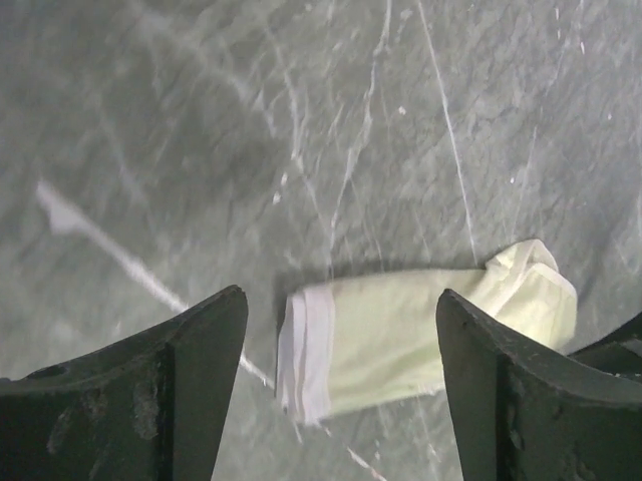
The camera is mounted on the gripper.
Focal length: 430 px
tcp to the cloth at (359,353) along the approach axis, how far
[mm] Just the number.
22
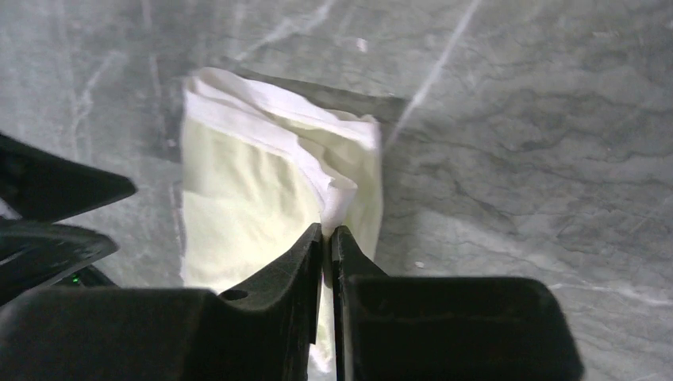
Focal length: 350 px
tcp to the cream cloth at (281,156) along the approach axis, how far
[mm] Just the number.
51
